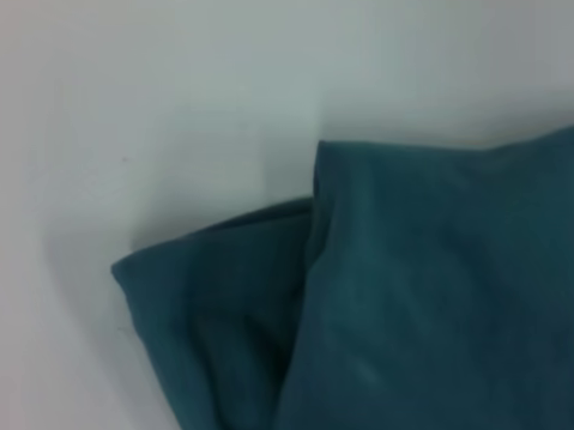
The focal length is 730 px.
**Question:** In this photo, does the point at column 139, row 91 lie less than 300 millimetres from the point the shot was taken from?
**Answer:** Yes.

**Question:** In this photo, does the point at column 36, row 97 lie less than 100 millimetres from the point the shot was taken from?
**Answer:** No.

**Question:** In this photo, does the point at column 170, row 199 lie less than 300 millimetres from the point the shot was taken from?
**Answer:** Yes.

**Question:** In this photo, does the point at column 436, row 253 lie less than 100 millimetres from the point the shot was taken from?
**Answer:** No.

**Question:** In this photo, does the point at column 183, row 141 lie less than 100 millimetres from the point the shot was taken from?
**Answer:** No.

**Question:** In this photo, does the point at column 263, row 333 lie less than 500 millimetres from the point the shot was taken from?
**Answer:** Yes.

